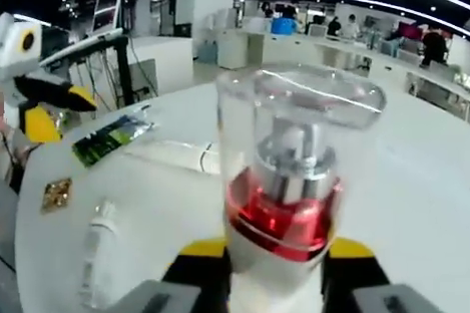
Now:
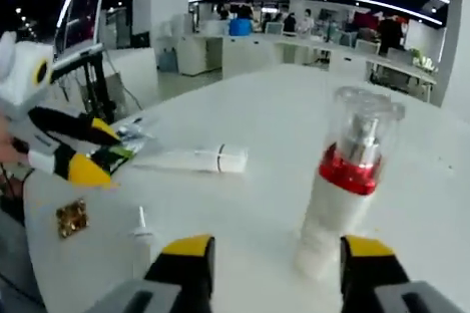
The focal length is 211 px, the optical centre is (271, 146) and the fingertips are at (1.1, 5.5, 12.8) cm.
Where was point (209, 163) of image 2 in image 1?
[193, 160]
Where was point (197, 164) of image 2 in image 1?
[183, 160]
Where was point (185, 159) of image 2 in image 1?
[176, 156]
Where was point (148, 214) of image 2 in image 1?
[119, 205]
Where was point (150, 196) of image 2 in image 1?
[131, 186]
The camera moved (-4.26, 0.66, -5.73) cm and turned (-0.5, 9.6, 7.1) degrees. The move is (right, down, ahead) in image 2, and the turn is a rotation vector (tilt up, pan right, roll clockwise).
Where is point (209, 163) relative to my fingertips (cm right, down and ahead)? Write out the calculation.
Same point in image 1: (193, 160)
Lens distortion: small
With the camera's turn undone = (193, 160) rotated by (0.5, -9.6, -7.1) degrees = (152, 172)
Disparity in x = 152 - 209 = -57 px
Pixels from centre = 152 - 271 = -119 px
Depth = (focal length × move right - pixels from centre × move ahead) / disparity = (211 × (-4.26) - (-119) × (-5.73)) / (-57) = (-898.86 - 681.87) / (-57) = -1580.73 / (-57) = 27.7 cm
Right of the camera ≈ -8.5 cm
Down from the camera ≈ 2.3 cm
From the fingertips = (right, down, depth) - fingertips = (-8.5, 2.3, 27.7) - (1.1, 5.5, 12.8) = (-9.6, -3.2, 14.9) cm
Between the fingers? no
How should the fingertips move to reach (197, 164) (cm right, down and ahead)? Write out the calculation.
Same point in image 1: (183, 160)
Lens distortion: small
With the camera's turn undone = (183, 160) rotated by (0.5, -9.6, -7.1) degrees = (141, 173)
Disparity in x = 141 - 197 = -56 px
Pixels from centre = 141 - 271 = -130 px
Depth = (focal length × move right - pixels from centre × move ahead) / disparity = (211 × (-4.26) - (-130) × (-5.73)) / (-56) = (-898.86 - 744.9) / (-56) = -1643.76 / (-56) = 29.4 cm
Right of the camera ≈ -10.8 cm
Down from the camera ≈ 2.6 cm
From the fingertips = (right, down, depth) - fingertips = (-10.8, 2.6, 29.4) - (1.1, 5.5, 12.8) = (-11.9, -2.9, 16.6) cm
Between the fingers? no
